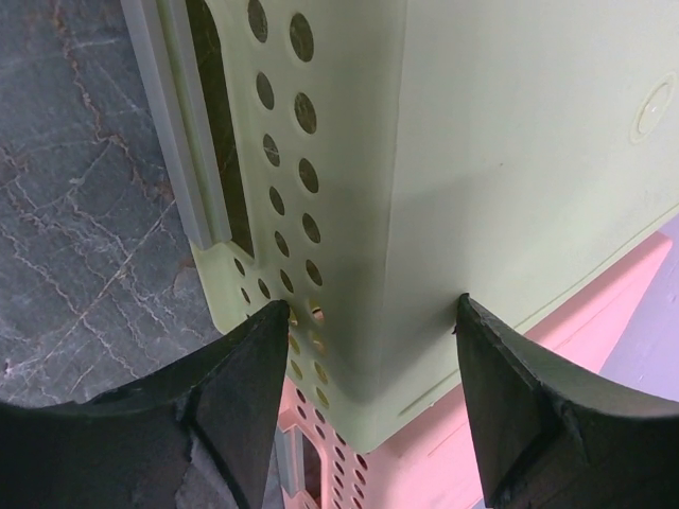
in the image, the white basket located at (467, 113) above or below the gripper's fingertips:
above
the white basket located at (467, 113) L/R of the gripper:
right
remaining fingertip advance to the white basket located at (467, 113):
7 millimeters
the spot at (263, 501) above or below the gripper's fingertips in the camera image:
below
